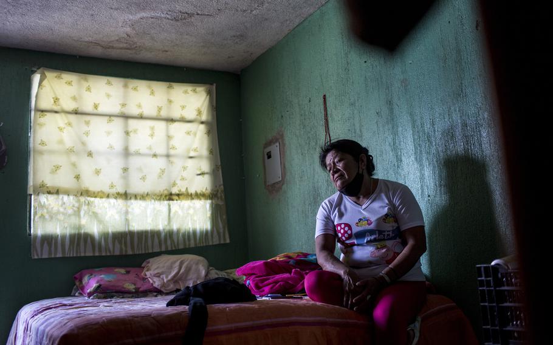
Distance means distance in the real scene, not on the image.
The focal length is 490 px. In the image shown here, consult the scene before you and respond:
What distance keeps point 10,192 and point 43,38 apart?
48.7 inches

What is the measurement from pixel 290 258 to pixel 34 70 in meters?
2.67

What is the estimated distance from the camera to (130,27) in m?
3.78

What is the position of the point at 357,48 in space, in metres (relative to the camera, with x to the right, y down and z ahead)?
(0.53, -0.82, 3.24)

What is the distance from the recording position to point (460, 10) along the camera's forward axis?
98.3 inches

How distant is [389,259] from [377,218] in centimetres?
20

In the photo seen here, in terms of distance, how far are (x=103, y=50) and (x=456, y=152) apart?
307 cm

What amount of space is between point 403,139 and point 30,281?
2.95 m

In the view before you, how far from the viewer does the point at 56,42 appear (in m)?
3.97

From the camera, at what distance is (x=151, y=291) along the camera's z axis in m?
3.59

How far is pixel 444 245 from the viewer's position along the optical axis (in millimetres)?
2520

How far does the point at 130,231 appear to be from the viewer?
13.4 ft

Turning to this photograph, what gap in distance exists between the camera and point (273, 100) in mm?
4277

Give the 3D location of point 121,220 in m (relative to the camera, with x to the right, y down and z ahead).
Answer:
(-1.30, 0.40, 4.08)

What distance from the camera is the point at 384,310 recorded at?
1998mm

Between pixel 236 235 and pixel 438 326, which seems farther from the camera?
pixel 236 235

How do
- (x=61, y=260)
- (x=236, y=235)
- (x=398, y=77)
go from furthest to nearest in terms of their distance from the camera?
(x=236, y=235) → (x=61, y=260) → (x=398, y=77)

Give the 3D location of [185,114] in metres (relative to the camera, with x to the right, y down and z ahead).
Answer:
(-0.84, -0.53, 4.50)

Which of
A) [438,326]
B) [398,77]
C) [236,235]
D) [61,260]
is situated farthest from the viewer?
[236,235]

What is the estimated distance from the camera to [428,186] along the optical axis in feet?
8.66

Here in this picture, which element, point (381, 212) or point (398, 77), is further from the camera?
point (398, 77)

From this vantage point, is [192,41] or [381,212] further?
[192,41]

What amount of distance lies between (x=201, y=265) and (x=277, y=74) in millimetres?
1732
